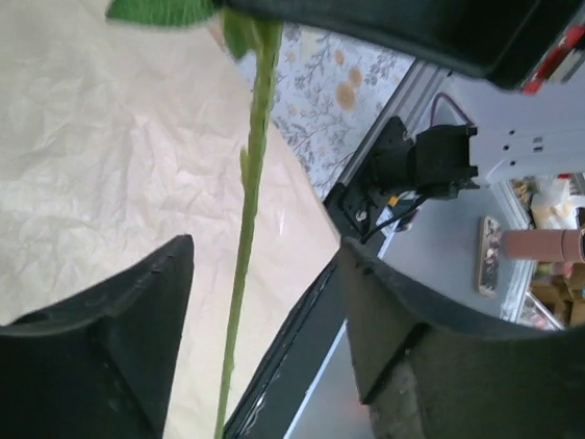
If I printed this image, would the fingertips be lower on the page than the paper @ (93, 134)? Yes.
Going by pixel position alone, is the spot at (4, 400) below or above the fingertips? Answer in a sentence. The spot at (4, 400) appears below the fingertips in the shot.
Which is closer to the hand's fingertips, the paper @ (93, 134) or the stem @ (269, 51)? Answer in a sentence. Between the paper @ (93, 134) and the stem @ (269, 51), my fingertips are closest to the stem.
